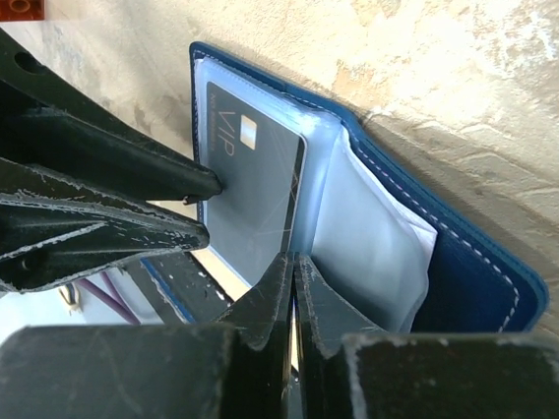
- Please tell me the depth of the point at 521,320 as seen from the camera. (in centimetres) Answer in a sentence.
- The distance from the camera to the point at 521,320 is 9.3 cm.
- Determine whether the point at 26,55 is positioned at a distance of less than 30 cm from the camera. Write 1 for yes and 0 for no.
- 1
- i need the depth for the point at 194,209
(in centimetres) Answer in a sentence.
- The estimated depth of the point at 194,209 from the camera is 24.7 cm.
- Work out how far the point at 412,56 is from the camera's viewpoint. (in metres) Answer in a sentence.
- Along the camera's viewing axis, the point at 412,56 is 0.098 m out.
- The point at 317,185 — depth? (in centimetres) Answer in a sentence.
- Relative to the camera, the point at 317,185 sits at a depth of 12.8 cm.
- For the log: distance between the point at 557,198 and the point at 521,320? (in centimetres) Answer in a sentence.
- Measured in 3D, the distance from the point at 557,198 to the point at 521,320 is 3.2 cm.
